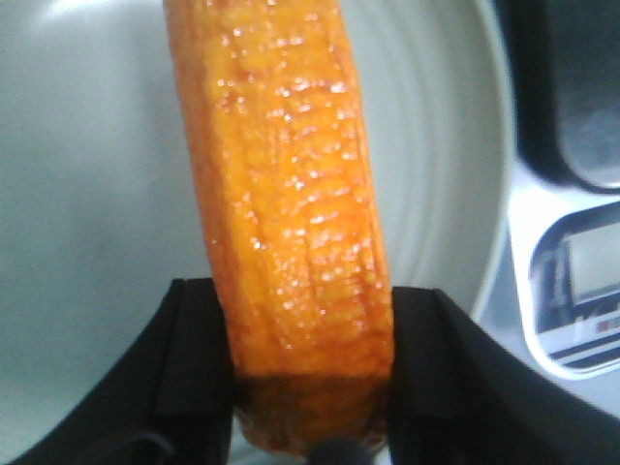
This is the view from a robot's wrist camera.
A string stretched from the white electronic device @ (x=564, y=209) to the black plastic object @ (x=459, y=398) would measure 8.9 cm.
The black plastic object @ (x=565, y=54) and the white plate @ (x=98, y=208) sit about 13.4 cm from each other.
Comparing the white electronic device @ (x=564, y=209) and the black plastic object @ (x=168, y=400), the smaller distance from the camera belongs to the black plastic object.
